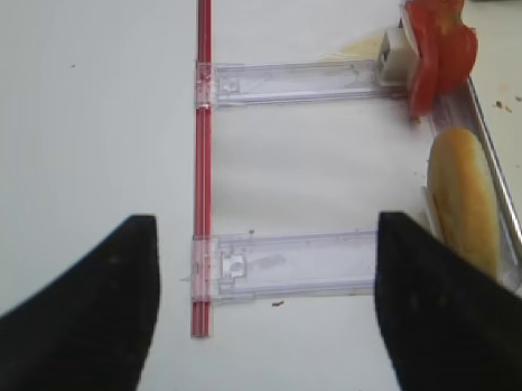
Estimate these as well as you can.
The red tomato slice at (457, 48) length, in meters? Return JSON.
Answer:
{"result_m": 0.042}
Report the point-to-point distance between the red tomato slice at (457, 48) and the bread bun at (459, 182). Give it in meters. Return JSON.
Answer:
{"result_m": 0.125}
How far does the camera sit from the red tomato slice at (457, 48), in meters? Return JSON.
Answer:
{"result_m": 0.351}
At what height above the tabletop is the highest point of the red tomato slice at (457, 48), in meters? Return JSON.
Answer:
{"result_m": 0.057}
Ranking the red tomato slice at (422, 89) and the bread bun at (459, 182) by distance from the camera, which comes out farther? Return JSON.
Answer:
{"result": "red tomato slice"}
